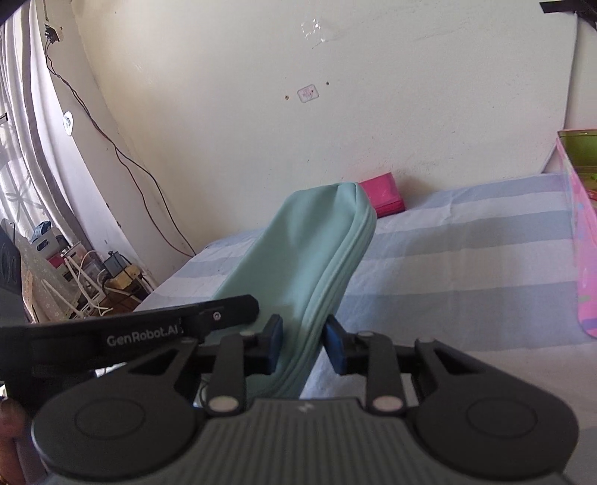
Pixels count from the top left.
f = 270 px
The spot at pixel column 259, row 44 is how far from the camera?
About 364mm
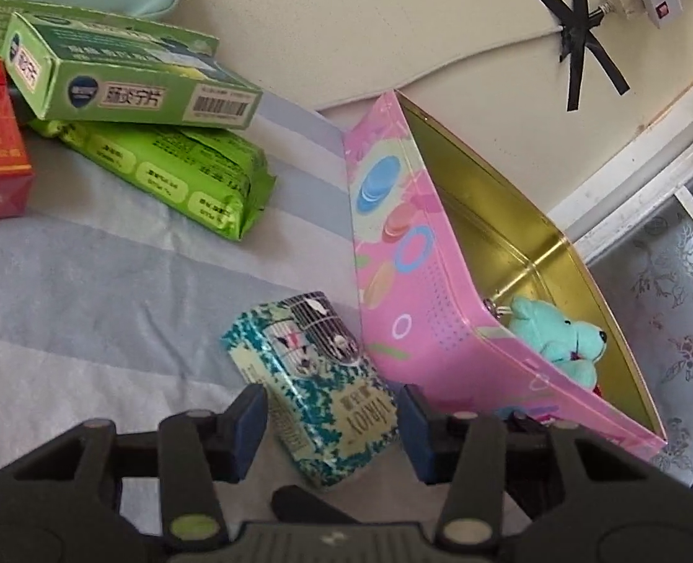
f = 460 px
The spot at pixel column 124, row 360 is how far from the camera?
About 149mm
